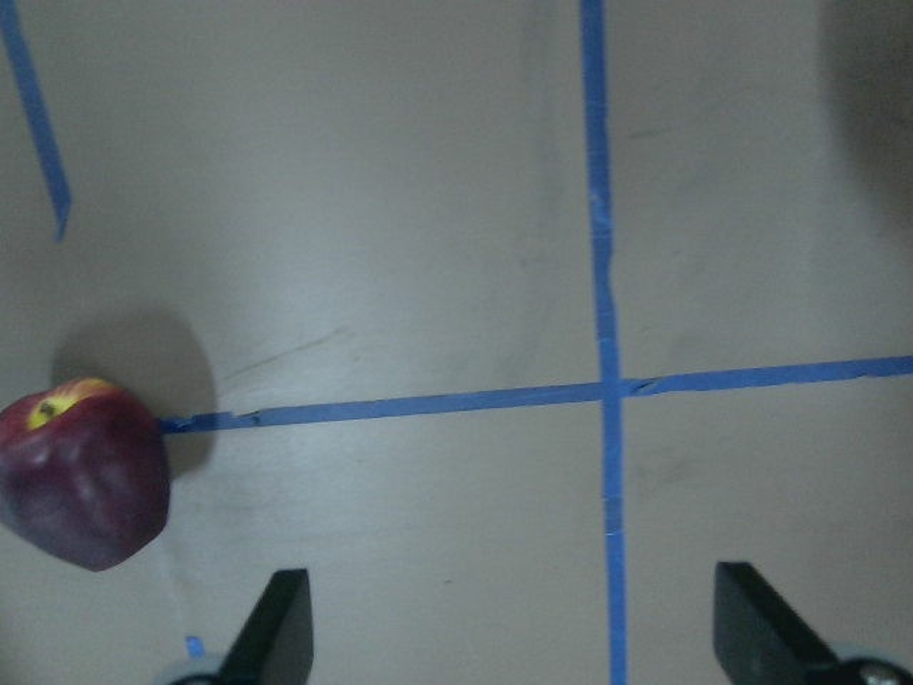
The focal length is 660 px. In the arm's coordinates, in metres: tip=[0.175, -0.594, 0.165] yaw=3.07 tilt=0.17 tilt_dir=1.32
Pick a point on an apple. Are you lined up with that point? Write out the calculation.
Apple: pixel (83, 463)
Going straight down, the gripper lands at: (494, 365)
Gap right in the picture ~ -0.176 m
Gap up in the picture ~ -0.023 m
Picture right, in the arm's axes = (cos(yaw), sin(yaw)) = (cos(3.07), sin(3.07)) = (-0.997, 0.072)
Picture up, in the arm's axes = (-sin(yaw), cos(yaw)) = (-0.072, -0.997)
Move = gap right * picture right + gap up * picture up = -0.176 * (-0.997, 0.072) + (-0.023) * (-0.072, -0.997) = (0.177, 0.010) m
New position = tip + move = (0.175, -0.594) + (0.177, 0.010) = (0.352, -0.584) m
Distance to move = sqrt(0.177**2 + 0.010**2) = 0.177 m
Lined up (within 0.02 m)? 0.177 >= 0.02, so no
